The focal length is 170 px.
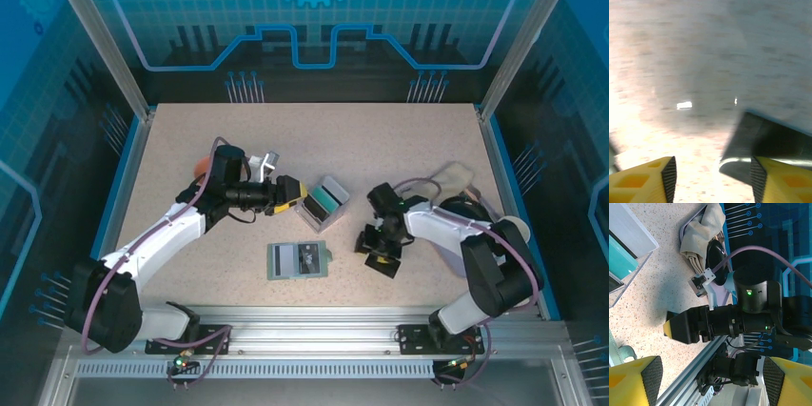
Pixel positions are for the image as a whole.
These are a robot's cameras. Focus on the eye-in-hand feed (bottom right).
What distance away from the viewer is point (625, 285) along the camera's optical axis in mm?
224

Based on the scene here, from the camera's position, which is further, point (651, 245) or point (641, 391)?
point (651, 245)

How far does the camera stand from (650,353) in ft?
1.04

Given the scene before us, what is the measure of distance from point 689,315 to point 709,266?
25.4cm

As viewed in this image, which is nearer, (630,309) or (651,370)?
(651,370)

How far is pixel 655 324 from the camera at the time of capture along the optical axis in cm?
33.1

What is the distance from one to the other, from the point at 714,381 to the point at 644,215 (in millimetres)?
494

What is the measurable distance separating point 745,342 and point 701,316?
59.5cm

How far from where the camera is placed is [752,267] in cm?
24.7

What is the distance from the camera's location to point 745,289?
229 millimetres

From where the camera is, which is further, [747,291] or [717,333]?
[717,333]

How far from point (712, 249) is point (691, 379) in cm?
38.5

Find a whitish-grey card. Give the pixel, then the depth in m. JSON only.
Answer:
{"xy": [621, 223], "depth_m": 0.202}

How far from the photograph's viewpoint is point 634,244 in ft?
0.74

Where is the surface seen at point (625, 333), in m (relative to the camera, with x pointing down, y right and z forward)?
(0.048, -0.142, 0.273)

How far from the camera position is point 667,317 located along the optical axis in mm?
360

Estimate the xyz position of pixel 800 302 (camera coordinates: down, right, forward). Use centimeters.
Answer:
(-0.3, 14.6, 26.6)

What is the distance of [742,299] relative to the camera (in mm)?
248
